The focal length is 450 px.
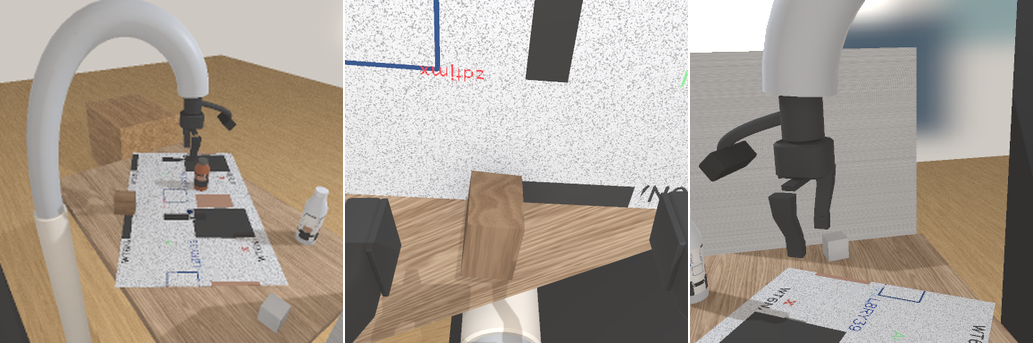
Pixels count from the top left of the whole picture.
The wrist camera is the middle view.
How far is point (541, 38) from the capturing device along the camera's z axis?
0.287 meters

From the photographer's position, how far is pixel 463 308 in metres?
0.478

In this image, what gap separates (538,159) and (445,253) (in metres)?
0.138

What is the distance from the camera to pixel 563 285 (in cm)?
72.5

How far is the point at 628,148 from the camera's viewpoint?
34.6cm

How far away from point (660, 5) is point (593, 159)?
12.2 cm

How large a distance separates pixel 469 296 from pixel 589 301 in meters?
0.278

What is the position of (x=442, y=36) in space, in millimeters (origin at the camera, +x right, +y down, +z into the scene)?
(-47, -85, 285)

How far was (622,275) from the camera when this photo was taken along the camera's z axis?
0.685 meters

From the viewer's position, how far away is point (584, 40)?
0.948ft

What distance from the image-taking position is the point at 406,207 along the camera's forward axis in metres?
0.381

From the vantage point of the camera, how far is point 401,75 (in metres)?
0.301

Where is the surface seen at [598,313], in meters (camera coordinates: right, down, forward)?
(0.120, 0.209, 0.660)

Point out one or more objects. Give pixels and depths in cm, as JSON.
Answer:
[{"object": "block", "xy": [493, 226], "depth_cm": 31.4}]
